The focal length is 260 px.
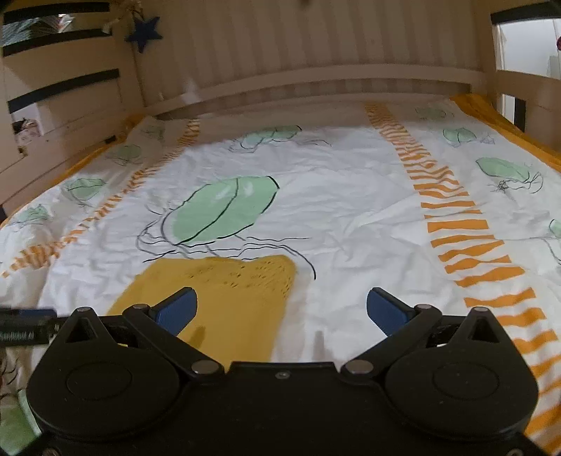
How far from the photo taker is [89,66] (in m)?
0.845

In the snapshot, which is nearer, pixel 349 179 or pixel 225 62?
pixel 349 179

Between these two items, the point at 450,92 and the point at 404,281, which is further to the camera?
the point at 450,92

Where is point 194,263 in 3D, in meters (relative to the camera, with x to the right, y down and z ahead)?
(-0.110, 0.040, 0.309)

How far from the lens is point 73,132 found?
2.837 feet

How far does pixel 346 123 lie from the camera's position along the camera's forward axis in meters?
0.874

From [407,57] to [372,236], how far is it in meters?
1.068

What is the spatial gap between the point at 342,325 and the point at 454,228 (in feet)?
0.721

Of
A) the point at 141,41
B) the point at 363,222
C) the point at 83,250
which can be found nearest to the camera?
the point at 363,222

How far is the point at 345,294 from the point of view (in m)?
0.255

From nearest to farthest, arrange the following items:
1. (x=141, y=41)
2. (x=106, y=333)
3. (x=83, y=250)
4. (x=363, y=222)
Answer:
(x=106, y=333) → (x=363, y=222) → (x=83, y=250) → (x=141, y=41)

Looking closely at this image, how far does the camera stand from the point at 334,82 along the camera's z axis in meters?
1.048

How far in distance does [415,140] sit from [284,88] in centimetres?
74.7

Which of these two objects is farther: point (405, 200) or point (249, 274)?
point (405, 200)

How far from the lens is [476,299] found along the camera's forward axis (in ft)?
0.671

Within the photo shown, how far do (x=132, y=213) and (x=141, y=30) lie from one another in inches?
48.47

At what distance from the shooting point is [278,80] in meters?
1.068

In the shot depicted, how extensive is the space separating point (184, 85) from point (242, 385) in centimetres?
150.2

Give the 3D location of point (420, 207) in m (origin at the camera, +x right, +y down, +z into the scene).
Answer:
(0.212, -0.037, 0.365)

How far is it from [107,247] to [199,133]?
0.823m

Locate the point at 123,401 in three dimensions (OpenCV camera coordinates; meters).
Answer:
(-0.034, 0.036, 0.039)

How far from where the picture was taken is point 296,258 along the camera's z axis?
0.315 m

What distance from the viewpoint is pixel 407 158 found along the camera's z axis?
20.63 inches
